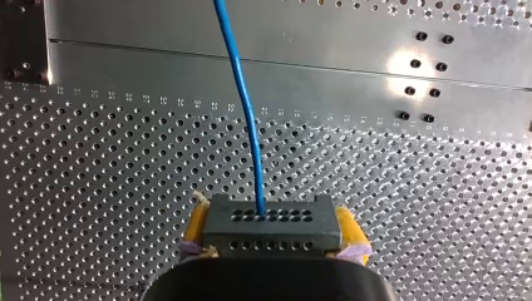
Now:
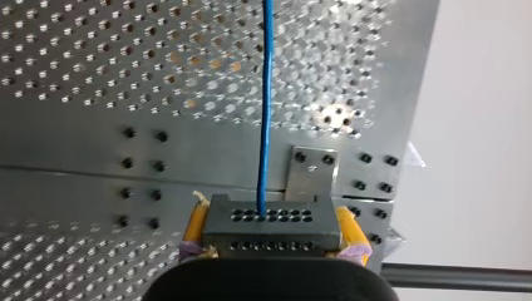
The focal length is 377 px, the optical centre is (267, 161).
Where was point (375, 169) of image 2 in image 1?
out of view
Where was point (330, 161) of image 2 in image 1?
out of view
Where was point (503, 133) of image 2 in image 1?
out of view
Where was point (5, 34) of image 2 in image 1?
out of view
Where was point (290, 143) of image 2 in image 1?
out of view
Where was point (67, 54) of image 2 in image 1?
out of view
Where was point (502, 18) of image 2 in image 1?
out of view
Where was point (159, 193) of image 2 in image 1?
[437, 92]
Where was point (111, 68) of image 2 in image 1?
out of view
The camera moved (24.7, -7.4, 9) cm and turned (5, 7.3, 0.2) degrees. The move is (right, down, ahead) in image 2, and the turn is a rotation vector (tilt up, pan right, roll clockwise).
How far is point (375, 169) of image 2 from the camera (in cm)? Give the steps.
In image 1: out of view, so can't triangulate
Estimated depth ≈ 40.3 cm
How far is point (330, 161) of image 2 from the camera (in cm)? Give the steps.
In image 1: out of view, so can't triangulate
Estimated depth ≈ 38.8 cm
